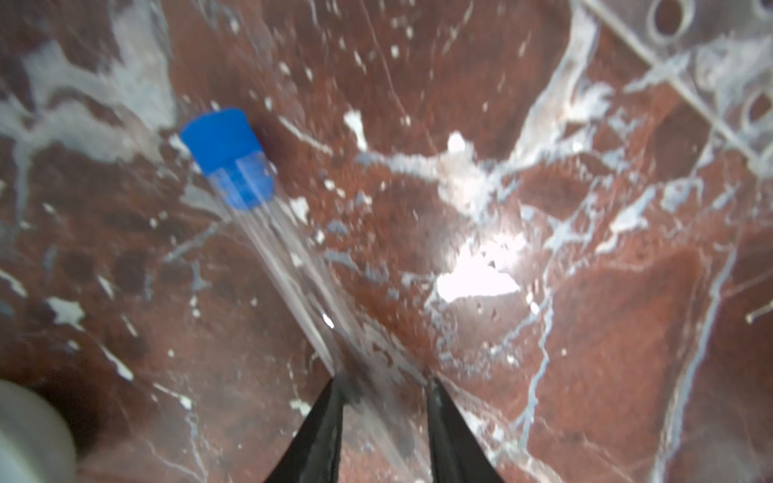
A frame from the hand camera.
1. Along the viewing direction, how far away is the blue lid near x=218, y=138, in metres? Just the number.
0.067
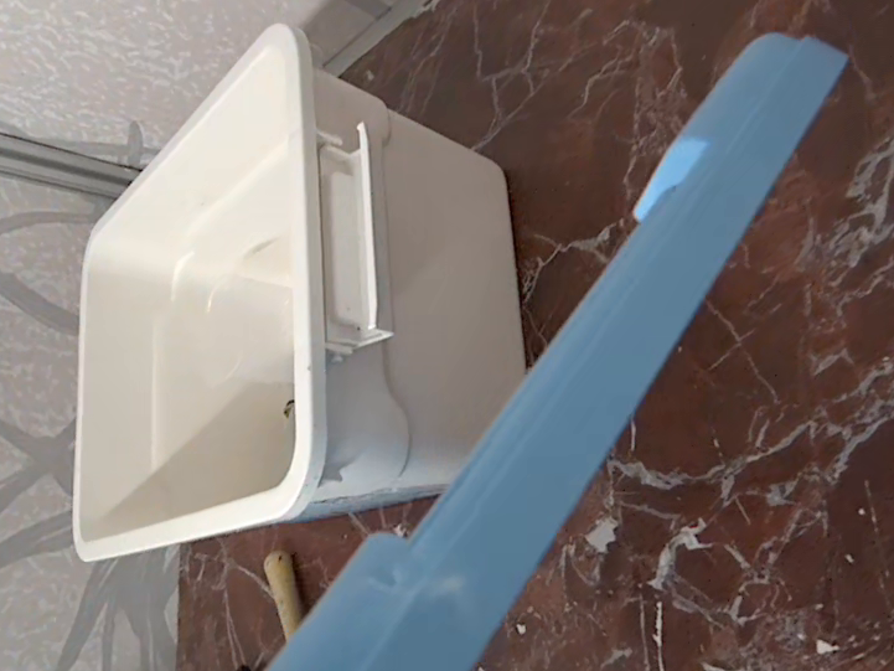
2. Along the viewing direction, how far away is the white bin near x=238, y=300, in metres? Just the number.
0.679
